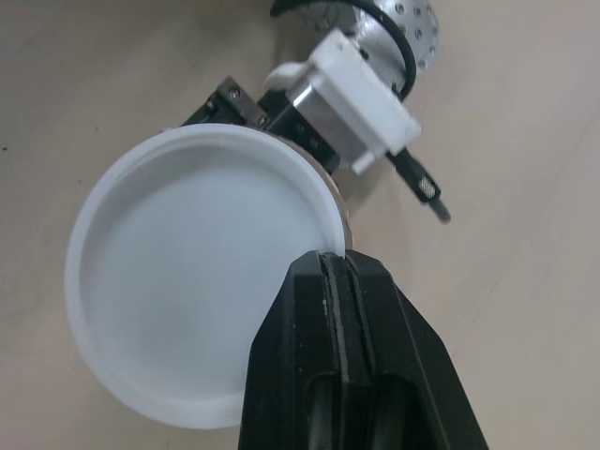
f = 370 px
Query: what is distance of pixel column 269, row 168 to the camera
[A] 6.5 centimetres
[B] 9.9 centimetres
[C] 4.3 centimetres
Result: B
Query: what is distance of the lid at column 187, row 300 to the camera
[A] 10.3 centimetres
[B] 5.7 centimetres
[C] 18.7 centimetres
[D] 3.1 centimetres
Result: A
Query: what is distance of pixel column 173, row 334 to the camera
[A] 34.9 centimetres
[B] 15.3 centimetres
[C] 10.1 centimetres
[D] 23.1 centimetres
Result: C
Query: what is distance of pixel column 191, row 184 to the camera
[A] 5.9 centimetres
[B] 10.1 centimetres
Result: B
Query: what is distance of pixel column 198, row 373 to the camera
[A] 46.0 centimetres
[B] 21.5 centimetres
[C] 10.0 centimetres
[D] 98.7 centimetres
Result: C
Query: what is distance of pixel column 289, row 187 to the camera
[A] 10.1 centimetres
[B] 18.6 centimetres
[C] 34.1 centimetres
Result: A
